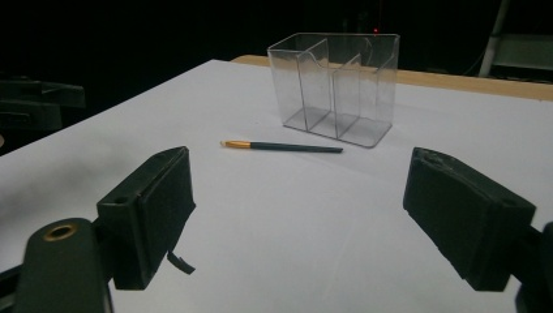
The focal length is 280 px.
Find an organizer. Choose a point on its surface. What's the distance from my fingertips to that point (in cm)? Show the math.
Where the fingertips would meet: at (298, 173), depth: about 11.2 cm
Organizer: at (342, 107), depth: about 29.4 cm
Forward = object depth - fingertip depth = 29.4 - 11.2 = 18.2 cm
Right of the fingertips: about 6.0 cm
Down from the fingertips: about -5.7 cm
Distance = sqrt(forward^2 + right^2 + down^2) = sqrt(18.2^2 + 6.0^2 + (-5.7)^2) = 20.0 cm
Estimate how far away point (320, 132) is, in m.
0.335
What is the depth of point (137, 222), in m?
0.066
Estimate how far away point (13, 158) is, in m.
0.430
